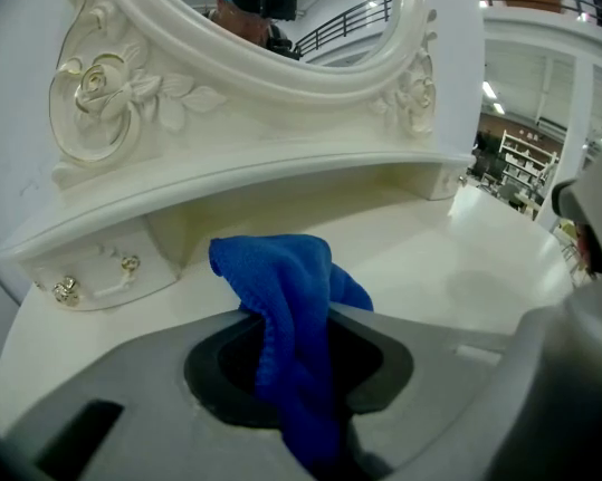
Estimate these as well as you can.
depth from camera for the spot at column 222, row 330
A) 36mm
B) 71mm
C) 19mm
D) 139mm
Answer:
B
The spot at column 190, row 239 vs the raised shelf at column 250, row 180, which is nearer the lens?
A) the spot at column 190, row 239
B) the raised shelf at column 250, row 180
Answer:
B
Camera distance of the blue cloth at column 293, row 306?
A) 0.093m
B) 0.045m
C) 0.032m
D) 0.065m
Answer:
A
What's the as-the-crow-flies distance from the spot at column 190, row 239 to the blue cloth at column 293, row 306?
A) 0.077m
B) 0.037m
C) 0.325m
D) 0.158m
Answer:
D
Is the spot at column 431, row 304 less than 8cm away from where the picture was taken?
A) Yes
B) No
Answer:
B
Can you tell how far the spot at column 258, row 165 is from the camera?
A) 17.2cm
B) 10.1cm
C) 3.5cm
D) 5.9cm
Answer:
B
